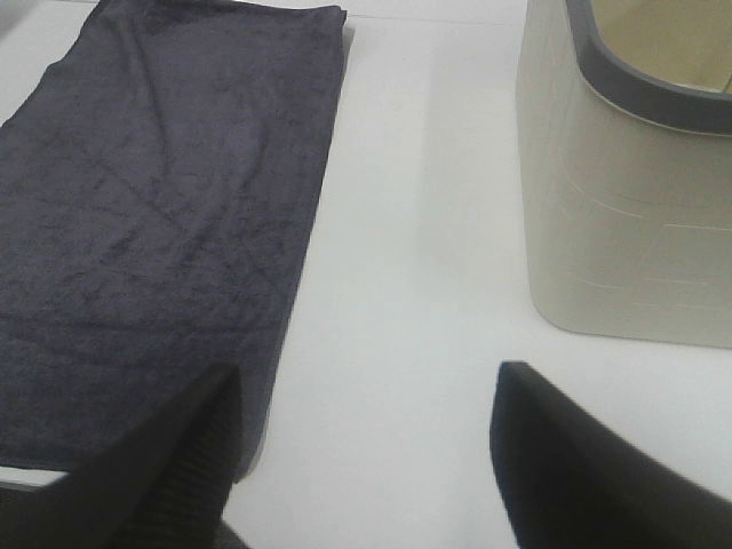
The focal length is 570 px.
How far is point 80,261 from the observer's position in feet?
1.452

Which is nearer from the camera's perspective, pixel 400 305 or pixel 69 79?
pixel 400 305

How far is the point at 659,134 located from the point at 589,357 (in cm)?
18.2

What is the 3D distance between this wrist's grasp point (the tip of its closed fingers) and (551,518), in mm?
43

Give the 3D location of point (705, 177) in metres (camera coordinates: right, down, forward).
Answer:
(0.157, -0.036, 0.267)

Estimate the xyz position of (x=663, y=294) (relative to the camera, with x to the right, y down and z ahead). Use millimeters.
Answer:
(177, 24, 342)

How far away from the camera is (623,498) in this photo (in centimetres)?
7.1

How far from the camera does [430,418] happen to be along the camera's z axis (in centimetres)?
36.0

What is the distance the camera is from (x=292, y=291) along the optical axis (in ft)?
1.387

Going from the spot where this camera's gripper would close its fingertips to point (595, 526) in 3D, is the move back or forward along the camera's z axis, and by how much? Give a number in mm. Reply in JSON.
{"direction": "back", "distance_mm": 46}

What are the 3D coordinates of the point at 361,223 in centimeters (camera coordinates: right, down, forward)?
(-0.3, -2.5, 46.5)

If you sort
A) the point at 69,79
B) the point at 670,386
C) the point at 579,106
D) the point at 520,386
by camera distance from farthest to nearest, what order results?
the point at 69,79
the point at 670,386
the point at 579,106
the point at 520,386

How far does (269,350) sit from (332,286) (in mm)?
67

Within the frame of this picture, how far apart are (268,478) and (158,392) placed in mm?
94

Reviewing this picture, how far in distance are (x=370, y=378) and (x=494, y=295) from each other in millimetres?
113

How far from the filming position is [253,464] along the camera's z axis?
34.4 centimetres

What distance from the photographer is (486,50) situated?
0.618m

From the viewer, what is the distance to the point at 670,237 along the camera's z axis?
0.302 m

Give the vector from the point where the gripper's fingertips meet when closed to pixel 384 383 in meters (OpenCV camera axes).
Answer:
(0.012, 0.053, 0.255)

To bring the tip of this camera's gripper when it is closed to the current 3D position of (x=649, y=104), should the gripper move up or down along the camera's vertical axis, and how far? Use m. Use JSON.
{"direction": "up", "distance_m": 0.095}

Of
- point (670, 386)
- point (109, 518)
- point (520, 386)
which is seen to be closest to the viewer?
point (109, 518)

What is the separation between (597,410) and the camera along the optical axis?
363 millimetres

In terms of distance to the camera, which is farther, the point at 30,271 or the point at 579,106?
the point at 30,271

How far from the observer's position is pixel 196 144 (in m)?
0.523

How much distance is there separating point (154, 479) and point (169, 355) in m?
0.335

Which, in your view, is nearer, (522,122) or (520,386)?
(520,386)

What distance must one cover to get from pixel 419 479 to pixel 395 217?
0.209m
